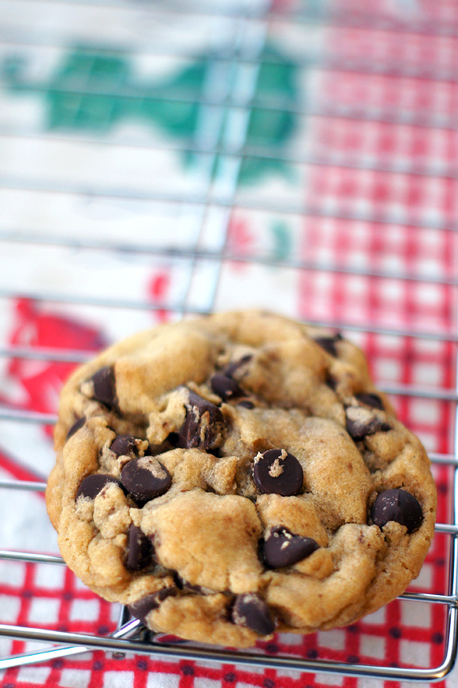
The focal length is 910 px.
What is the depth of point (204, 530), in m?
0.187
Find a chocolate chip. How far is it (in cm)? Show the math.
Location: (201, 425)
Opposite edges: (199, 448), (202, 397)
Apparent size = √((202 - 199)² + (448 - 397)²) = 51 px
Real size ≈ 1.1 cm
Distance from the camera = focal length · real size / apparent size = 910 · 1.1 / 51 = 19.6 cm
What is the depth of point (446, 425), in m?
0.266
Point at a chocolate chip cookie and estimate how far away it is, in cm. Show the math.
Location: (239, 481)
Opposite edges: (56, 440), (431, 522)
Apparent size = √((431 - 56)² + (522 - 440)²) = 384 px
Real size ≈ 8.4 cm
Distance from the camera = focal length · real size / apparent size = 910 · 8.4 / 384 = 19.9 cm
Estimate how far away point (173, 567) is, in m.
0.187
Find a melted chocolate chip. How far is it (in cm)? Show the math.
Location: (286, 547)
Opposite edges: (262, 548), (318, 545)
Apparent size = √((318 - 262)² + (548 - 545)²) = 56 px
Real size ≈ 1.2 cm
Distance from the camera = focal length · real size / apparent size = 910 · 1.2 / 56 = 19.5 cm
